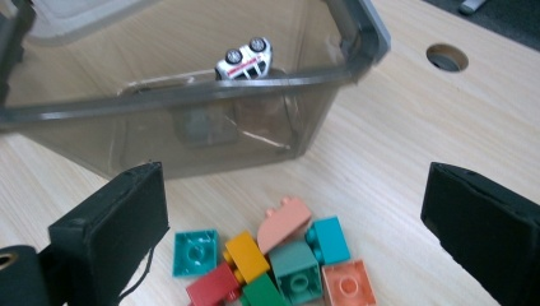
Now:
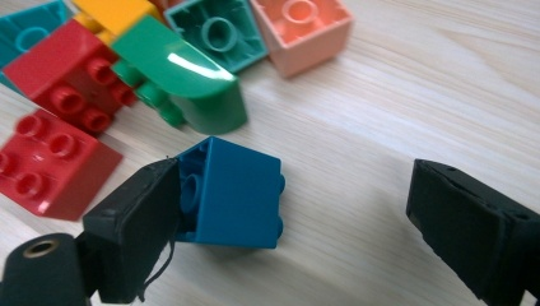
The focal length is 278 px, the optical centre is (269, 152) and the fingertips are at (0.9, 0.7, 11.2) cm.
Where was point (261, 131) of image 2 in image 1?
out of view
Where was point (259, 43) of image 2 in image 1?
[320, 291]
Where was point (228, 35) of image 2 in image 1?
[304, 283]
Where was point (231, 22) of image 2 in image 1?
[307, 278]
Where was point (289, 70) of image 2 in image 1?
out of view
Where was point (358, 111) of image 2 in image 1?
out of view
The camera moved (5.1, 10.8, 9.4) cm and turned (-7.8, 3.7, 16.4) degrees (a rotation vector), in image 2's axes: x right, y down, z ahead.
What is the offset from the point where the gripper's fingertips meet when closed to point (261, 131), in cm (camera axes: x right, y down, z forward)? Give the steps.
Same point in image 1: out of view, so can't triangulate
Estimated depth ~ 12.0 cm
Right of the camera = (x - centre x) * depth / focal length = (261 - 269) * 12.0 / 278 = -0.3 cm
Down from the camera = (y - centre y) * depth / focal length = (131 - 152) * 12.0 / 278 = -0.9 cm
Offset = (right, down, depth) - fingertips = (-0.3, -0.9, 12.0) - (0.9, 0.7, 11.2) = (-1.2, -1.6, 0.8) cm
Between the fingers? maybe
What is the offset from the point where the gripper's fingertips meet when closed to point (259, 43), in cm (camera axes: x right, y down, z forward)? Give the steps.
Same point in image 1: (320, 291)
Lens distortion: small
Without the rotation = (320, 291) rotated by (7.8, -3.7, -16.4) degrees = (329, 230)
Shift in y = 230 - 43 = 187 px
Pixels from centre = 230 - 152 = 78 px
Depth = (focal length * move down - pixels from centre * move ahead) / shift = (278 * 10.8 - 78 * 9.4) / 187 = (3002.4 - 733.2) / 187 = 2269.2 / 187 = 12.1 cm
Right of the camera = (x - centre x) * depth / focal length = (259 - 269) * 12.1 / 278 = -0.4 cm
Down from the camera = (y - centre y) * depth / focal length = (43 - 152) * 12.1 / 278 = -4.7 cm
Offset = (right, down, depth) - fingertips = (-0.4, -4.7, 12.1) - (0.9, 0.7, 11.2) = (-1.3, -5.4, 0.9) cm
Between the fingers? no
